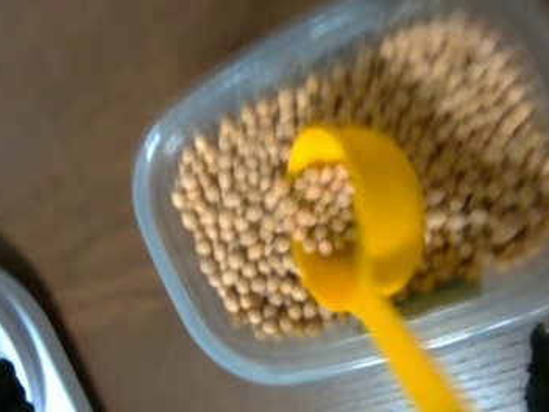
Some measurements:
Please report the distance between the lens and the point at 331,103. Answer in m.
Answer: 0.201m
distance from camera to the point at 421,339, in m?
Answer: 0.174m
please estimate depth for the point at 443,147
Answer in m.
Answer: 0.189m
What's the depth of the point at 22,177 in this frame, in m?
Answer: 0.328m
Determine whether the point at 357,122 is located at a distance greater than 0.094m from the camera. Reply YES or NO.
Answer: YES
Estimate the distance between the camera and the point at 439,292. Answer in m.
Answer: 0.185m
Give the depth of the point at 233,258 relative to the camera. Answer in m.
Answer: 0.214m
